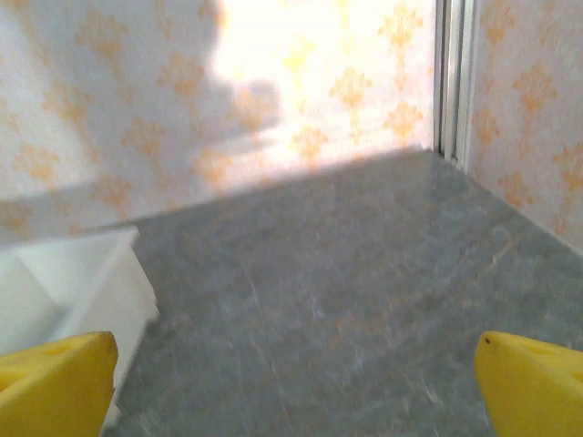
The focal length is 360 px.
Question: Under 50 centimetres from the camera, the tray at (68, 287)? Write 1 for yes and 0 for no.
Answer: 1

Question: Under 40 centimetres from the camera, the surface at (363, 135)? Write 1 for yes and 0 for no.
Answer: 0

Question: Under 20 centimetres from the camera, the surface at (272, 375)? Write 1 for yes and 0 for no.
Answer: 0

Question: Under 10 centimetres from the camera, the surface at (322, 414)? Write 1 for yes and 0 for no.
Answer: 0

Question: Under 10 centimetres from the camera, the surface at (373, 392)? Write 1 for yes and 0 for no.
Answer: 0

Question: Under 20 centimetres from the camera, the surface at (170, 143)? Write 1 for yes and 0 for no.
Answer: 0

